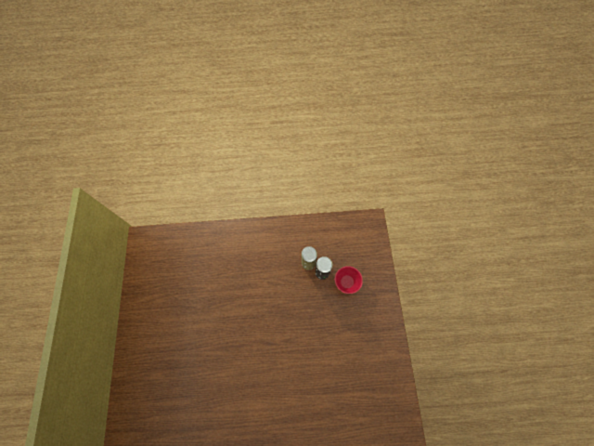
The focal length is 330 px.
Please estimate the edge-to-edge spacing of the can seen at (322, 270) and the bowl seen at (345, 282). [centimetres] 2.0
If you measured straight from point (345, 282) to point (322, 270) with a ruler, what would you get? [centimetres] 15.8
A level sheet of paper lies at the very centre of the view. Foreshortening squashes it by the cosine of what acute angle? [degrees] 21
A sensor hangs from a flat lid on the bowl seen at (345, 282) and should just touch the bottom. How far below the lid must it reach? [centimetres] 3.9
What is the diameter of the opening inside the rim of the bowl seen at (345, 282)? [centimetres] 9.1
